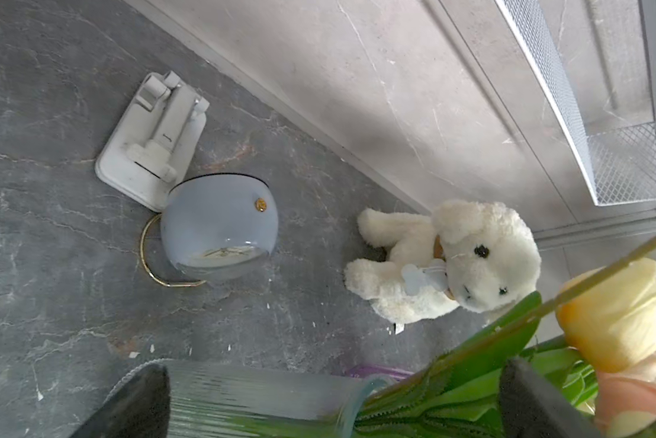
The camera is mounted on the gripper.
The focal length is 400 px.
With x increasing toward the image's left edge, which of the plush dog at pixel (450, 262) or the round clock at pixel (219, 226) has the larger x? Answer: The round clock
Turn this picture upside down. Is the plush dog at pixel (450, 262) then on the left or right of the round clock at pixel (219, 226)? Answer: Left
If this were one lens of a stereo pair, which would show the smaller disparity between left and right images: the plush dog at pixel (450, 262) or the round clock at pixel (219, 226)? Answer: The plush dog
